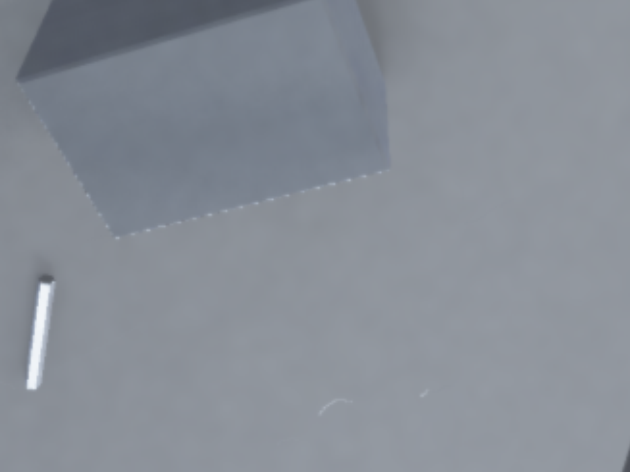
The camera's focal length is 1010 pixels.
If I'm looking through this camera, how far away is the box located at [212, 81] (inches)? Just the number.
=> 7.9
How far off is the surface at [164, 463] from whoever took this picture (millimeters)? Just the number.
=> 346
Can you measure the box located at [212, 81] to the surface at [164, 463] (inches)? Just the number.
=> 7.2
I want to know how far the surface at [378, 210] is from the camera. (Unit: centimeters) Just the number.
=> 26.9
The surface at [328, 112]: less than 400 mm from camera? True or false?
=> True.
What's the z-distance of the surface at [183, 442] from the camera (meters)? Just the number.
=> 0.338
